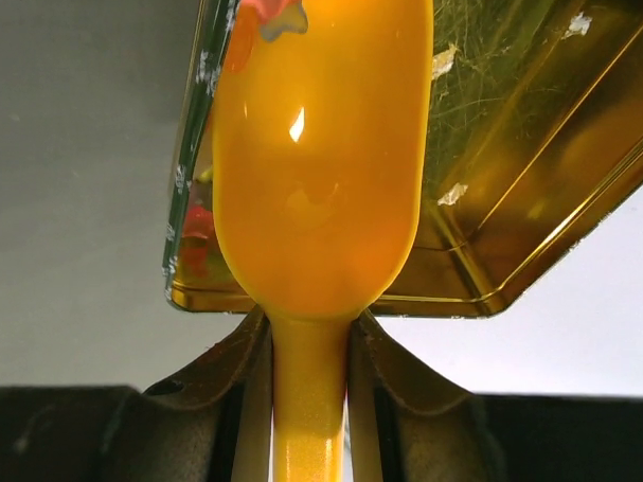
For this image, is the camera closer to the spot at pixel (635,326) or not, when compared with the spot at pixel (27,183)? (Y/N)
N
For this image, is the camera closer to the spot at pixel (540,369) or not, when compared with the spot at pixel (160,208)? (Y/N)
N
How far off is the spot at pixel (606,370) from whoever took this picture? I need it in centimetres.
46.4 cm
